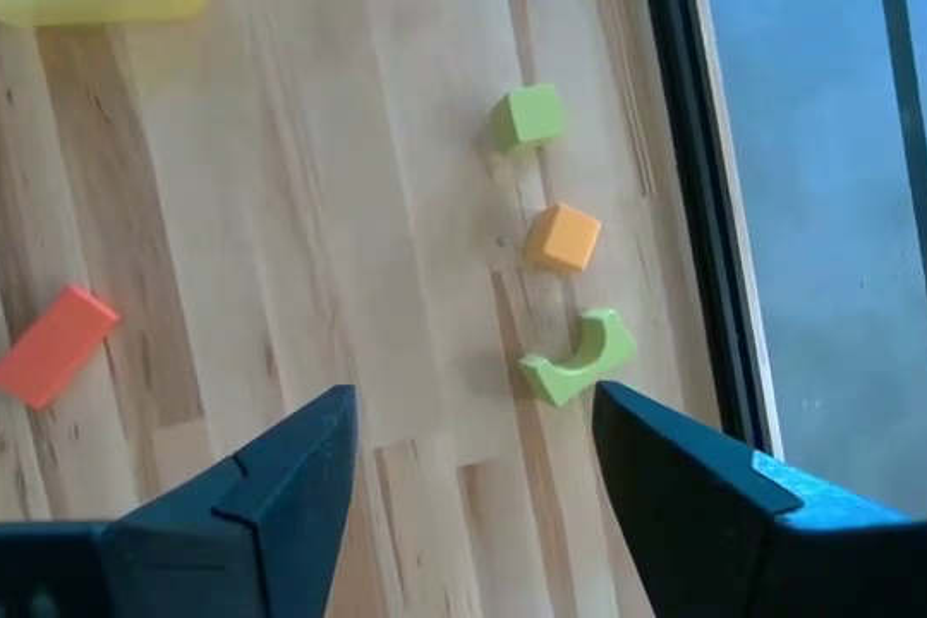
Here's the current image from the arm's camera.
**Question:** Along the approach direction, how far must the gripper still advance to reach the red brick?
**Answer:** 0.162 m

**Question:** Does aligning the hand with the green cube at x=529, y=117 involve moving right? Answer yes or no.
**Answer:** yes

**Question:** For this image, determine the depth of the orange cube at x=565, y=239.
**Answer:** 0.320 m

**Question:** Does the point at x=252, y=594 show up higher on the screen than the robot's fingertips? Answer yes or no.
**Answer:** no

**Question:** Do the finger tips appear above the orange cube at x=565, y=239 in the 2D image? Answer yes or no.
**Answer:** no

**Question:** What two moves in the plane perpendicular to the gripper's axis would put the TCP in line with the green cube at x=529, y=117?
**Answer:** right 0.047 m, up 0.047 m

